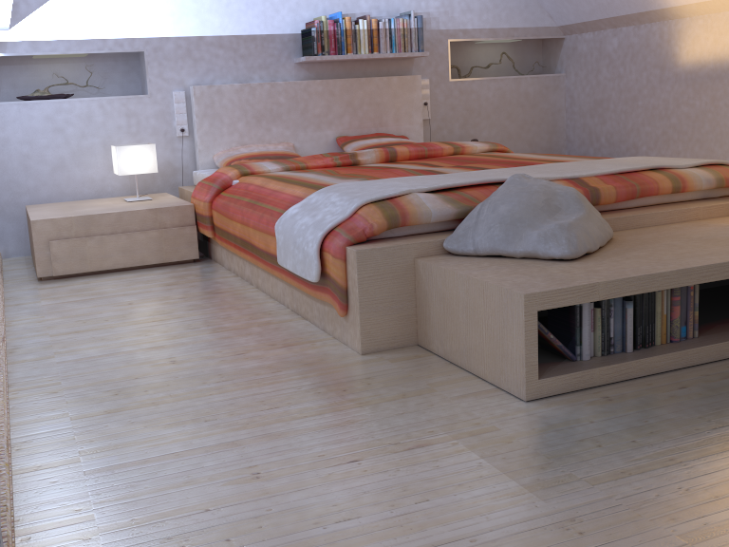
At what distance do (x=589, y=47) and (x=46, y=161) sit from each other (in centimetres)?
394

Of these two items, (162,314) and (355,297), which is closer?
(355,297)

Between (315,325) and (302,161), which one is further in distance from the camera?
(302,161)

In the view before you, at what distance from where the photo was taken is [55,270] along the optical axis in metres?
4.37

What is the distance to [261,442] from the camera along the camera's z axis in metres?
2.15

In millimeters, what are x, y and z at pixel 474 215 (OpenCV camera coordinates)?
(378, -202, 2918)

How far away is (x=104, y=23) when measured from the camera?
515 cm

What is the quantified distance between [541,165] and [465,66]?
300 cm

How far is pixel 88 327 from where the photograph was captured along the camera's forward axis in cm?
338

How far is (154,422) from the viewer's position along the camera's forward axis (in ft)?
7.59

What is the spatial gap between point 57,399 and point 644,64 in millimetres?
4677

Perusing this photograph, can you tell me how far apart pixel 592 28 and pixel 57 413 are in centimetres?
506

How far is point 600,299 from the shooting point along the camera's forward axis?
2386mm

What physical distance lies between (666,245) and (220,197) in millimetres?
2328

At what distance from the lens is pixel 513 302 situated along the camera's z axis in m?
2.33

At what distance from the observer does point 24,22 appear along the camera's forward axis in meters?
4.96

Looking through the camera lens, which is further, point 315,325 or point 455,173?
point 455,173

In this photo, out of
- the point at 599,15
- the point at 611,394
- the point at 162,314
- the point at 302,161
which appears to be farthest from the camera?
the point at 599,15

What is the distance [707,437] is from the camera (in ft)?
6.76

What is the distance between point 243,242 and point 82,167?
73.2 inches

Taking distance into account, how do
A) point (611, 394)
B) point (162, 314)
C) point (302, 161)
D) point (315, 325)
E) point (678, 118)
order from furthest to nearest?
point (678, 118)
point (302, 161)
point (162, 314)
point (315, 325)
point (611, 394)

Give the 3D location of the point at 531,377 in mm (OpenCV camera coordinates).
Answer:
(456, 284, 2334)

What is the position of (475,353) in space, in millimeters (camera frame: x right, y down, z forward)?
(333, 242, 2563)
